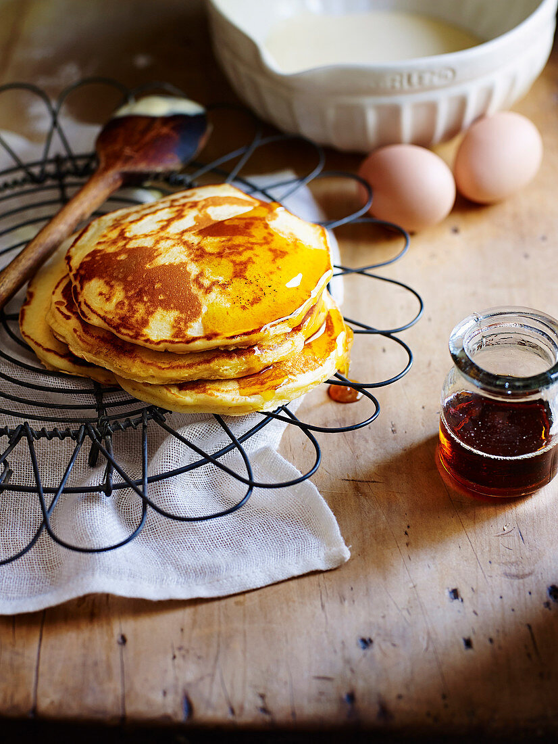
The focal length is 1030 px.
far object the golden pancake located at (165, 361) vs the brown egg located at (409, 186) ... the brown egg
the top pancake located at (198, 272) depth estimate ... 444 millimetres
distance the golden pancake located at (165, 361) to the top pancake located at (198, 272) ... 43 millimetres
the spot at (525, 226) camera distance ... 568 millimetres
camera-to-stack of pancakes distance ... 434 millimetres
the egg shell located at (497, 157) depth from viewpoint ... 552 millimetres
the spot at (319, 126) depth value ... 589 millimetres
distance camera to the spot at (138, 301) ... 437 millimetres
